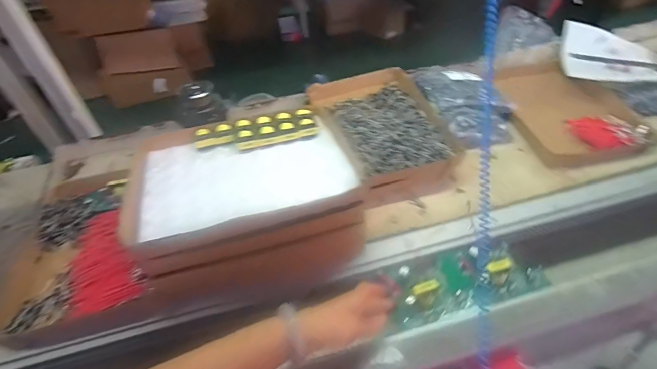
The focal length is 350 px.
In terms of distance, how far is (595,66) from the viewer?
79.5 cm

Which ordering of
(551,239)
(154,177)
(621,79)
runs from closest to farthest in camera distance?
(154,177)
(551,239)
(621,79)

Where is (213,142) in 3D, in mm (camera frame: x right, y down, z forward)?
(-190, -69, 571)

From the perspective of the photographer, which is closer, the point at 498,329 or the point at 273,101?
the point at 498,329

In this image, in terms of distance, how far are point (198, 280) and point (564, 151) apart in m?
0.72

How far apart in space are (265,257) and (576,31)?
968mm

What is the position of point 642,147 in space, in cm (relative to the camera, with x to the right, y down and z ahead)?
(60.7, -7.1, 66.8)

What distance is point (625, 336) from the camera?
47.1cm

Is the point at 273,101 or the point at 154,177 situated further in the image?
the point at 273,101

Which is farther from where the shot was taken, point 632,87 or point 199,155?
point 632,87

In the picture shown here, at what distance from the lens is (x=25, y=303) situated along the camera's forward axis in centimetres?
52.3

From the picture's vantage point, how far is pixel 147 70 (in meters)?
2.48

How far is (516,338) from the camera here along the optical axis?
0.46 m

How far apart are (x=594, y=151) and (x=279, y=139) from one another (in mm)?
619

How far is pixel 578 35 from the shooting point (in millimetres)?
888

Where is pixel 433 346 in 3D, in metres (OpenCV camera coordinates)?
(0.133, 0.205, 0.437)

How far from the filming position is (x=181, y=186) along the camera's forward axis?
1.696ft

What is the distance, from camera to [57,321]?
484 mm

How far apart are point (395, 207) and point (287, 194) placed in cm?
21.2

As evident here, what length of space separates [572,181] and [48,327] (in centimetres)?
89.6

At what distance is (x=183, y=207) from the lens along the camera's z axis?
481 millimetres

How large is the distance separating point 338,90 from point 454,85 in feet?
0.83

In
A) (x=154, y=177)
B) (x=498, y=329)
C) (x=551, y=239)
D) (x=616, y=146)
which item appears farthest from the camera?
(x=616, y=146)
